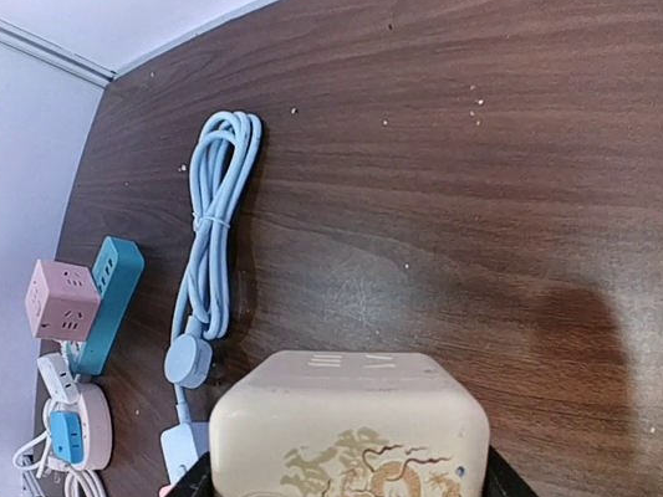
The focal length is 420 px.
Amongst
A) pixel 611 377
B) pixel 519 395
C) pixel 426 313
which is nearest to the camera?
pixel 611 377

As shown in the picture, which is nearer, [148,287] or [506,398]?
[506,398]

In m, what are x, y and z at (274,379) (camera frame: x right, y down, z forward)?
(-0.012, 0.028, 0.086)

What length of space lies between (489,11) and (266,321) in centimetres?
24.8

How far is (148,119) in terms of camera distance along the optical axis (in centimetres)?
46.4

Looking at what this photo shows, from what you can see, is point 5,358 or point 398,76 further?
point 5,358

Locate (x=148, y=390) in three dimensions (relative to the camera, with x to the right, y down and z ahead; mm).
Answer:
(-167, 130, 346)

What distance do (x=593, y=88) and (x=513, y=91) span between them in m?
0.045

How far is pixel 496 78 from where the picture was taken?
0.696ft

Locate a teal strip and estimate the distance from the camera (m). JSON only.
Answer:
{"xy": [106, 301], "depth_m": 0.376}

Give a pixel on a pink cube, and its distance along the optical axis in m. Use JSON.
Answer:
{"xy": [62, 301], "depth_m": 0.338}

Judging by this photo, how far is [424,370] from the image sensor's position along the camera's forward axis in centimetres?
9.5

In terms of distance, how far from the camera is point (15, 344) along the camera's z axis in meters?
0.558

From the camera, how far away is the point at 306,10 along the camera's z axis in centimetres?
32.9

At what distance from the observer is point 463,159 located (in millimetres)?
216

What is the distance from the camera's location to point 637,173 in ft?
0.522

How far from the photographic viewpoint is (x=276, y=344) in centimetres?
26.6

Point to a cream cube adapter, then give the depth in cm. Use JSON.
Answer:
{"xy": [348, 450], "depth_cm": 7.1}

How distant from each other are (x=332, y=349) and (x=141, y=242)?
10.33 inches

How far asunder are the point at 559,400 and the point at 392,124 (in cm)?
18.0
